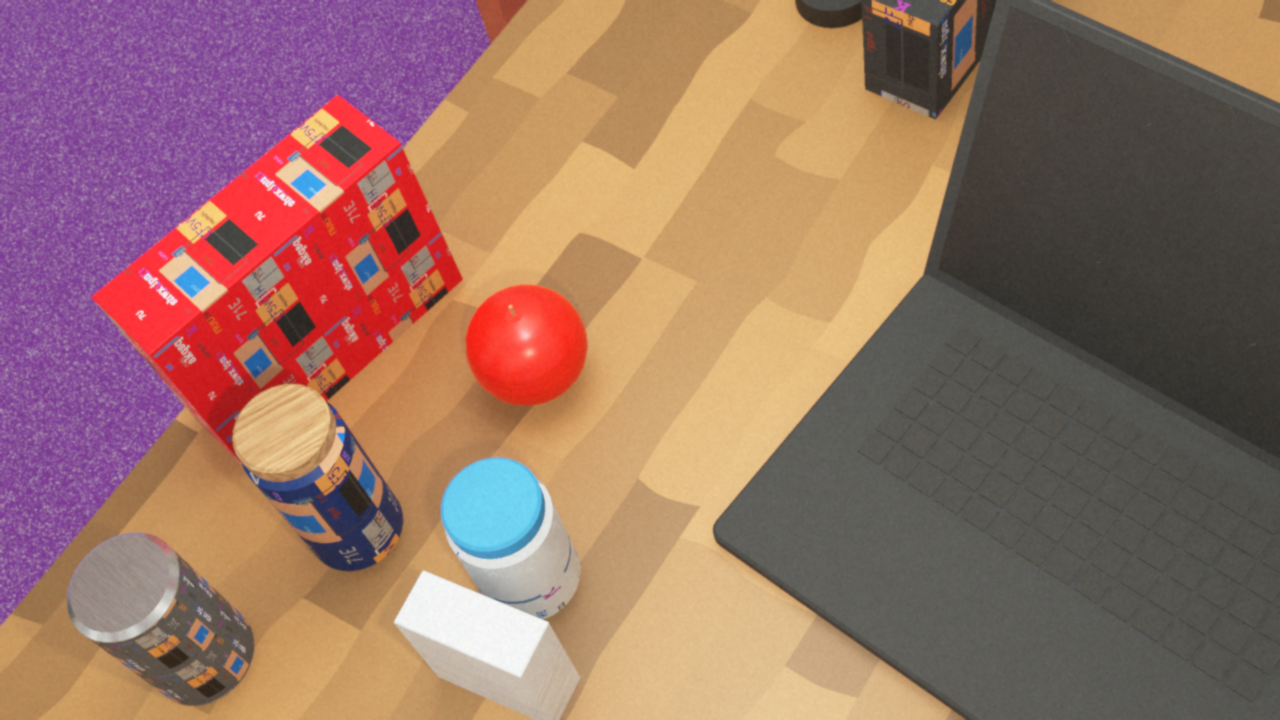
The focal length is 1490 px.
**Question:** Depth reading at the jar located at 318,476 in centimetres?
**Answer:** 84.8 cm

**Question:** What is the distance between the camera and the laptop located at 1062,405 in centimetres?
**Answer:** 92.2 cm

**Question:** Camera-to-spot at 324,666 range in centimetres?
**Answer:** 92.4 cm

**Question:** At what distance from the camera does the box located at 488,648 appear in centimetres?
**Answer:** 81.2 cm

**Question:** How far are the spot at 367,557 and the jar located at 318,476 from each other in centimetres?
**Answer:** 10.7 cm

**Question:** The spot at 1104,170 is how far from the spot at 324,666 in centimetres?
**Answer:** 55.4 cm

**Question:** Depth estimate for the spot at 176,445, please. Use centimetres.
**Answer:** 102.5 cm

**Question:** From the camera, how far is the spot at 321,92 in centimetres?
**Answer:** 245.6 cm

